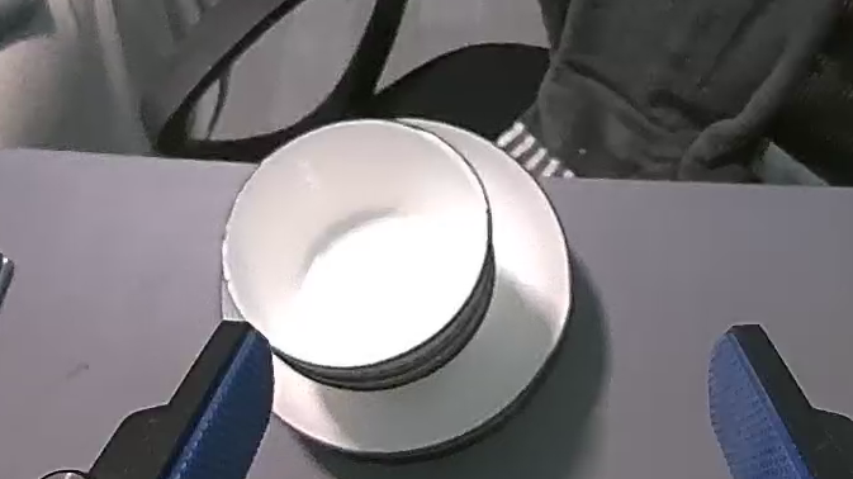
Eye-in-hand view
Query: What's the white bowl at pixel (359, 261)'s width? Use millimeters.
Result: 103 mm
Query: Depth estimate for the white bowl at pixel (359, 261), please. Use millimeters.
Result: 290 mm
